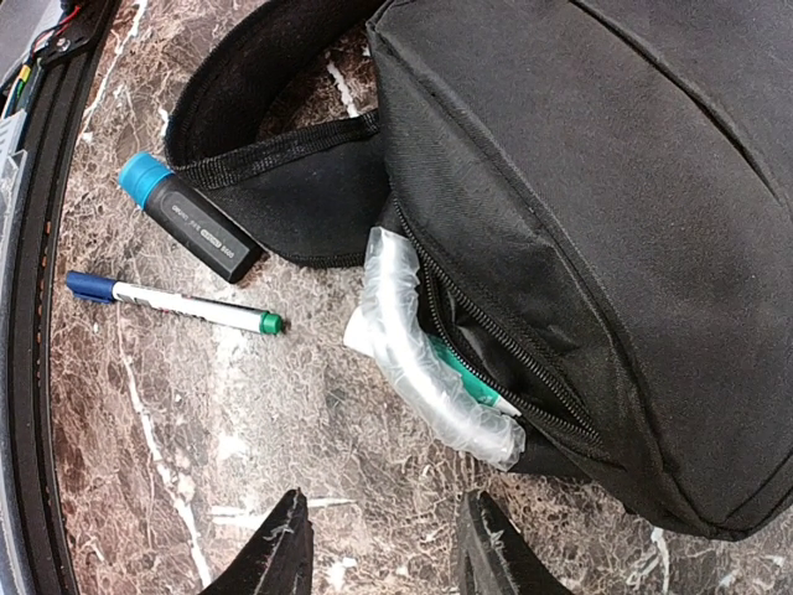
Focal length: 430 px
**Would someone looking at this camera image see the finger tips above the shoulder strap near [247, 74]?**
No.

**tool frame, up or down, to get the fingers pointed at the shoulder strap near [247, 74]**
It's up.

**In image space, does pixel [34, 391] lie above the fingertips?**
Yes.

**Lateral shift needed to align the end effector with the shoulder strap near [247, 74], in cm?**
Approximately 6.8cm left.

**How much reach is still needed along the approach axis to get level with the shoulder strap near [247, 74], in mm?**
Still 145mm.

